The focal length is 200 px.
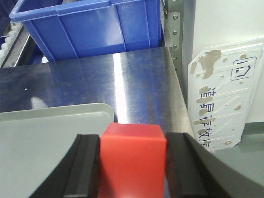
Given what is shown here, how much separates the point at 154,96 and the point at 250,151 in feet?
3.355

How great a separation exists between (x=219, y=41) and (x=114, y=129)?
75.8 cm

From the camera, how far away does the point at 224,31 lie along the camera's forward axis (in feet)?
2.407

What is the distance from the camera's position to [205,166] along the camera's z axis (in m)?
0.079

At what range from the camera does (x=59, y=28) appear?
48.6cm

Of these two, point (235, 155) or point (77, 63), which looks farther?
point (235, 155)

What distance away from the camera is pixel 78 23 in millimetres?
480

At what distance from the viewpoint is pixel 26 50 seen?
26.44 inches

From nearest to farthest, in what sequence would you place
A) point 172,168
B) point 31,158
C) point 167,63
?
1. point 172,168
2. point 31,158
3. point 167,63

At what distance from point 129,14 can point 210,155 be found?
0.438m

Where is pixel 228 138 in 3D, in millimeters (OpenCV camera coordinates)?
(529, 261, 1135)

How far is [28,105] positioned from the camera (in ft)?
1.450

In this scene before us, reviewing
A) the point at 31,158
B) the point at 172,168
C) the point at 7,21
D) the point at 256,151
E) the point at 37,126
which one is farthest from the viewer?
the point at 256,151

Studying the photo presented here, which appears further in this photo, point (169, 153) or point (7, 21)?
point (7, 21)

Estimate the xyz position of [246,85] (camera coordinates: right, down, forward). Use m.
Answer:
(0.502, -0.028, 0.908)

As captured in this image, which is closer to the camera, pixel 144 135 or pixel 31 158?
pixel 144 135

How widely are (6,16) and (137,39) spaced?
55.1 cm

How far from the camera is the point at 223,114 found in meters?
1.011

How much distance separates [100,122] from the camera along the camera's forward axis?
1.214ft

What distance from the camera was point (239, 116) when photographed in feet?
3.384

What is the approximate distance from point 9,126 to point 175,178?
39.5 centimetres

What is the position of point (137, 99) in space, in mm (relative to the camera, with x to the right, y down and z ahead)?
(11, 17, 400)

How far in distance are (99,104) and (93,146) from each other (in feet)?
0.952
